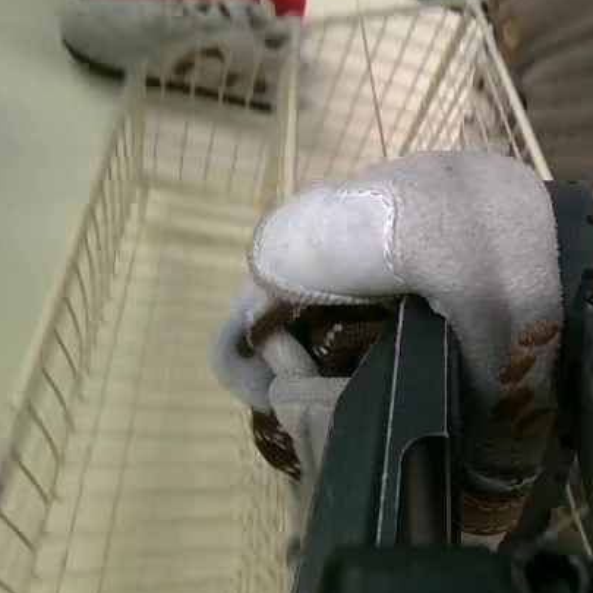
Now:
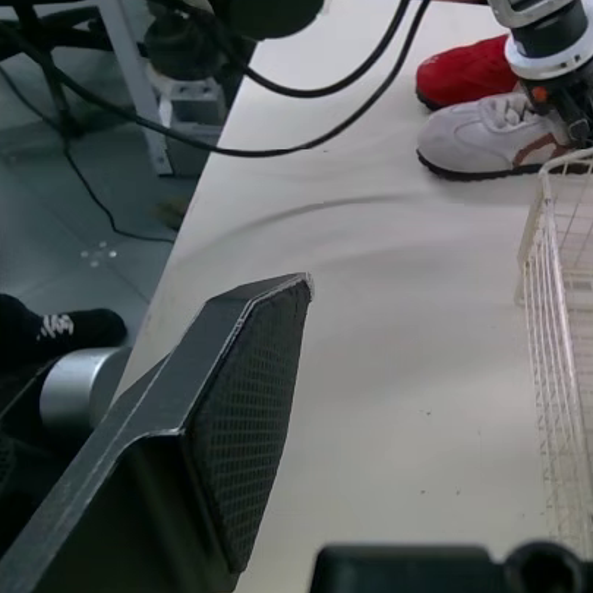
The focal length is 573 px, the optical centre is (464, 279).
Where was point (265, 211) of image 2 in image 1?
out of view
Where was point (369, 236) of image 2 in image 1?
out of view
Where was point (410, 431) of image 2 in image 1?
out of view
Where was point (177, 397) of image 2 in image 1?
on the gripper
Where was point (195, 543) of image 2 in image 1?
on the gripper
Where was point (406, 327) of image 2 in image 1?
out of view
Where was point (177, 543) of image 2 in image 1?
on the gripper
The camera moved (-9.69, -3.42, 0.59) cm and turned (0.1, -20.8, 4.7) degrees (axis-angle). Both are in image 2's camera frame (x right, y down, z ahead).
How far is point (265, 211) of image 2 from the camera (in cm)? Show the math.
In image 1: out of view, so can't triangulate
Depth by eye ≈ 37.7 cm
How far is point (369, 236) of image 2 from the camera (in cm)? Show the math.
In image 1: out of view, so can't triangulate
Depth by eye ≈ 36.7 cm
